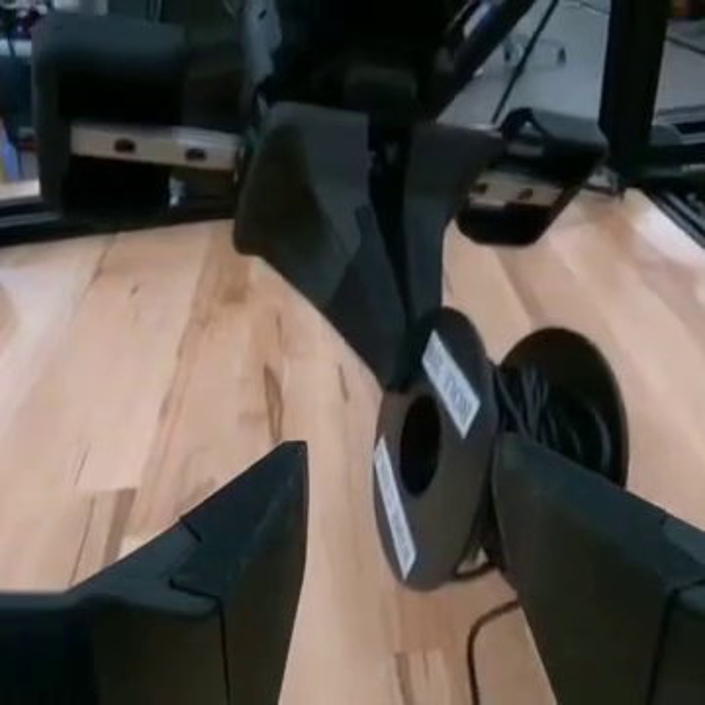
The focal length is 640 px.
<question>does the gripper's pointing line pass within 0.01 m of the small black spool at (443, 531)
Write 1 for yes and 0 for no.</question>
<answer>0</answer>
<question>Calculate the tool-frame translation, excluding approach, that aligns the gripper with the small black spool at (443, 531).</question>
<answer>0.010 m to the right; 0.025 m down</answer>
